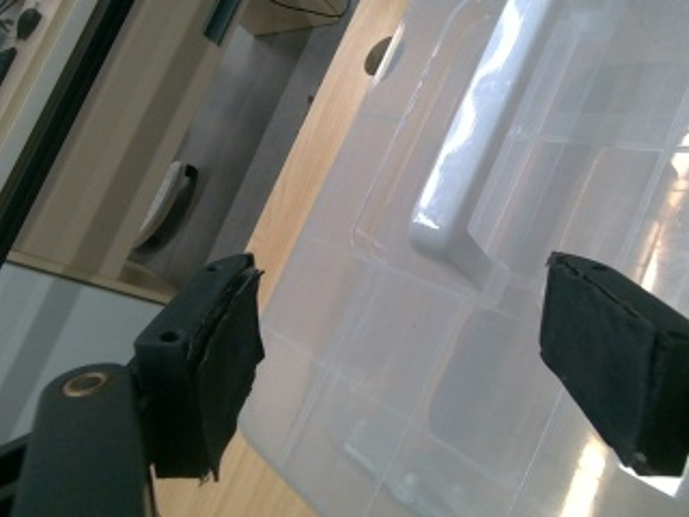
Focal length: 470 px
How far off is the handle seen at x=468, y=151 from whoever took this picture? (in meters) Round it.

0.12

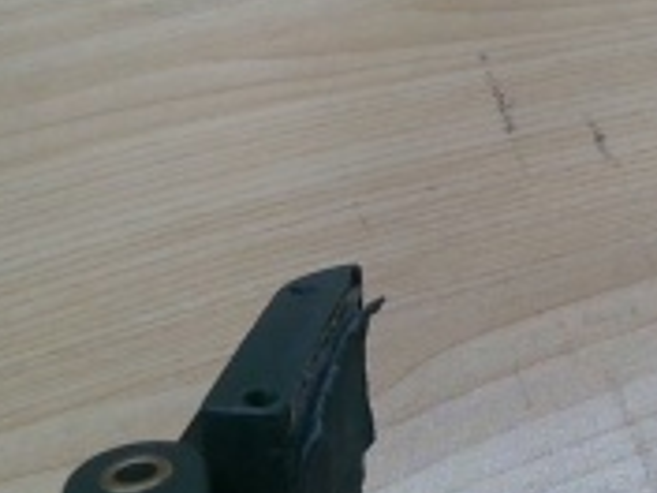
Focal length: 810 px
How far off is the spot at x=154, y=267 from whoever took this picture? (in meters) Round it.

0.21

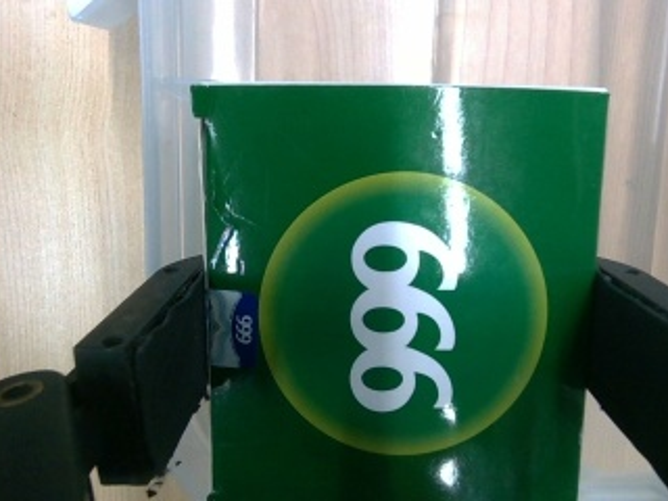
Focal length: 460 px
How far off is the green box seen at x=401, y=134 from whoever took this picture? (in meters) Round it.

0.07

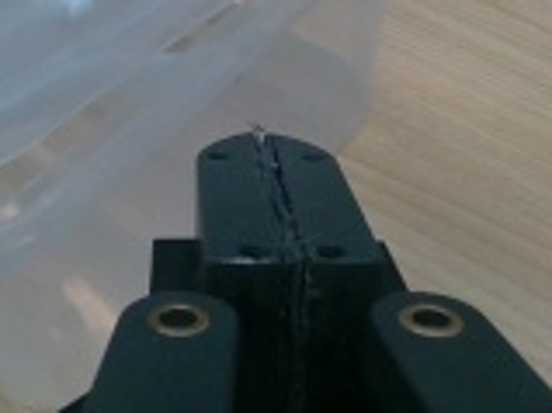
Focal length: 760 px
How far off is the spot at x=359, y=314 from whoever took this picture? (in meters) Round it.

0.08

